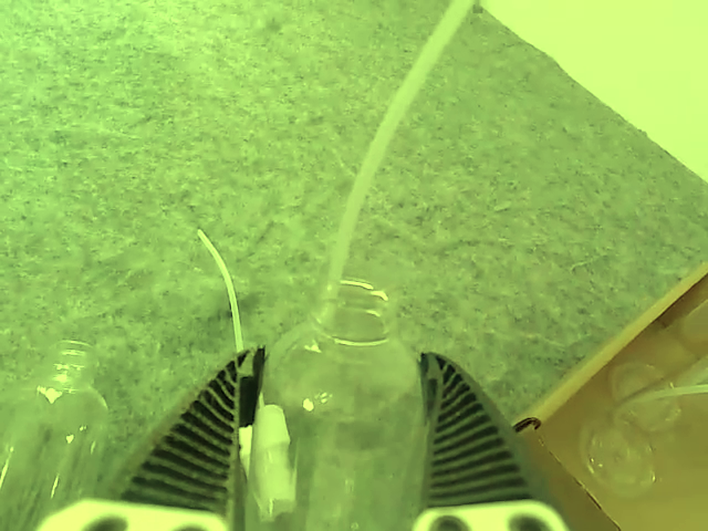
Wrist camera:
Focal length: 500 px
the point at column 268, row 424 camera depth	0.121 m.
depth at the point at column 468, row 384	0.113 m.
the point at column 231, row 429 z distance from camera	0.097 m.
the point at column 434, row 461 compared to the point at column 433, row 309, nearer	The point at column 434, row 461.
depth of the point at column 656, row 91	0.445 m.
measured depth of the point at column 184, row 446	0.089 m.
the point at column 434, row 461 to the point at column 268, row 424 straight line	0.046 m.
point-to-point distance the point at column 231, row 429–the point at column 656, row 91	0.488 m.
